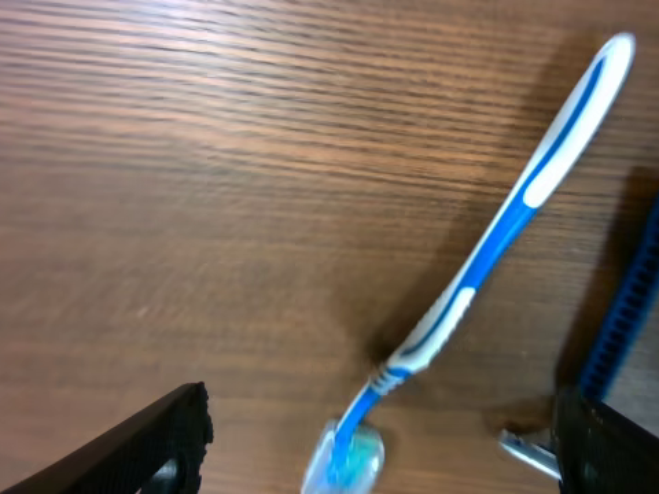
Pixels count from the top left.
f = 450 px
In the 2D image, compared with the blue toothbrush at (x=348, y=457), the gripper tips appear higher.
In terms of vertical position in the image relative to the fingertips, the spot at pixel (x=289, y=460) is further down.
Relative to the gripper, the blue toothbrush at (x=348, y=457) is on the left.
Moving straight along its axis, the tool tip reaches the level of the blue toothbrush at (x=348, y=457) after 4.8 cm.
